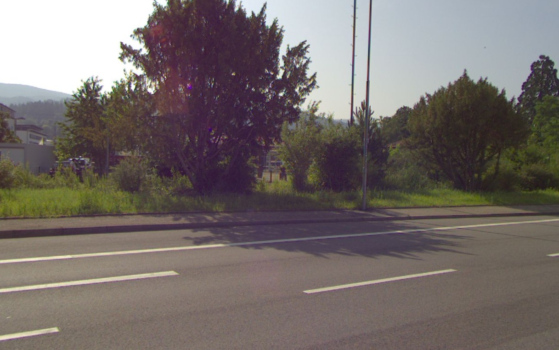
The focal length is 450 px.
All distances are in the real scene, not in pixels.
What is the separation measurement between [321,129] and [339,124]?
94 cm

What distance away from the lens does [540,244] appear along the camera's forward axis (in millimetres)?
10486

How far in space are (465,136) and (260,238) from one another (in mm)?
17750

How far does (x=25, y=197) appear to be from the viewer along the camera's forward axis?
40.5 ft

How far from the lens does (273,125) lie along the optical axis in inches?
723

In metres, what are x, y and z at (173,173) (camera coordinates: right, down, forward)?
(-5.05, -0.09, 21.13)

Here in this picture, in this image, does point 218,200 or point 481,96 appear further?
point 481,96

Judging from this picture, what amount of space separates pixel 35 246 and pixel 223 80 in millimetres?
8778

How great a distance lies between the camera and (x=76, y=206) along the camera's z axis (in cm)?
1178

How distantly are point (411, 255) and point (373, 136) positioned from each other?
54.4 feet

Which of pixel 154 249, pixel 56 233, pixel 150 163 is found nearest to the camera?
pixel 154 249

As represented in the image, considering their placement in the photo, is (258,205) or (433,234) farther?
(258,205)

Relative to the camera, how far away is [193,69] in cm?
1394

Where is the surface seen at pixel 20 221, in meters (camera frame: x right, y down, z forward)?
(-6.06, 1.05, 10.03)

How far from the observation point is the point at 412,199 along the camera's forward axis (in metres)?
18.6

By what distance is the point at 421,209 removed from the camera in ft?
55.5

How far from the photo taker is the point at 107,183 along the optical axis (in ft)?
56.7

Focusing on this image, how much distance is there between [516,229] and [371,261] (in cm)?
693

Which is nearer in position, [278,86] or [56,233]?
[56,233]

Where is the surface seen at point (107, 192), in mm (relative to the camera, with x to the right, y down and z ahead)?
(-5624, 569, 14281)

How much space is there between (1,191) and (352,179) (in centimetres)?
1498

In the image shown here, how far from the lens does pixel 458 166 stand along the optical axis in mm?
27522

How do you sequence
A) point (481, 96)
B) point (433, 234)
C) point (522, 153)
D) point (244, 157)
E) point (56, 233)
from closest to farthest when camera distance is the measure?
1. point (56, 233)
2. point (433, 234)
3. point (244, 157)
4. point (481, 96)
5. point (522, 153)
